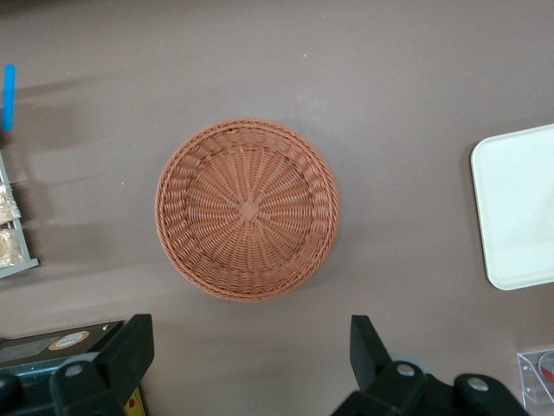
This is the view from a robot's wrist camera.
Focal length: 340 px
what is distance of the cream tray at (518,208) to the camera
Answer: Seen from the camera, the cream tray at (518,208) lies at a depth of 56.9 cm.
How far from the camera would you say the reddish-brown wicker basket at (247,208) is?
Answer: The camera is separated from the reddish-brown wicker basket at (247,208) by 57.6 cm.
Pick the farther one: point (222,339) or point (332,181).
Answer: Between point (222,339) and point (332,181), the one lying at greater depth is point (222,339).
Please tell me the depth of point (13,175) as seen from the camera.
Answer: The camera depth at point (13,175) is 59.7 cm.
